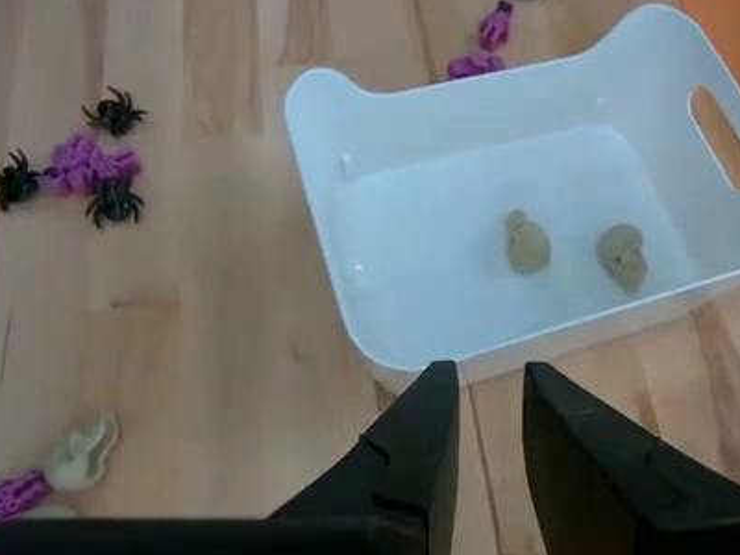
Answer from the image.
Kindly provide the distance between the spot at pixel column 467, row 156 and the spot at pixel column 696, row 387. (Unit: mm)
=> ~168 mm
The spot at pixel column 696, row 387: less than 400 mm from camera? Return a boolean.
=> true
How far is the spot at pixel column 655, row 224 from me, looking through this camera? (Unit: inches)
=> ~12.1 in
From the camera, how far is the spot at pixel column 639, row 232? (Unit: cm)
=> ~28.8 cm
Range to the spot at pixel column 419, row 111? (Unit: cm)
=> ~29.3 cm
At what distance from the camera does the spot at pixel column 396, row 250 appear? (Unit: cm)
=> ~30.7 cm
